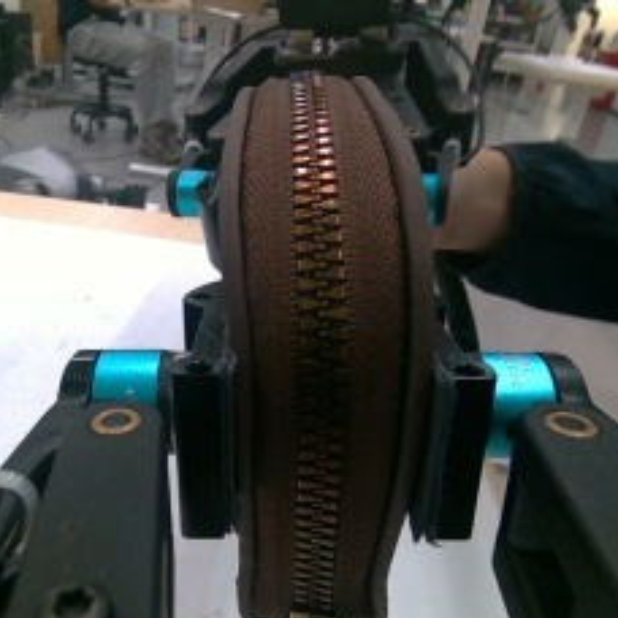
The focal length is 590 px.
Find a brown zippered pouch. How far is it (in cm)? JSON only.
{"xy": [326, 258], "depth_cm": 8.0}
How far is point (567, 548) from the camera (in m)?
0.061
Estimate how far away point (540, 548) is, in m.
0.076
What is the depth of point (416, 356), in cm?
8.1
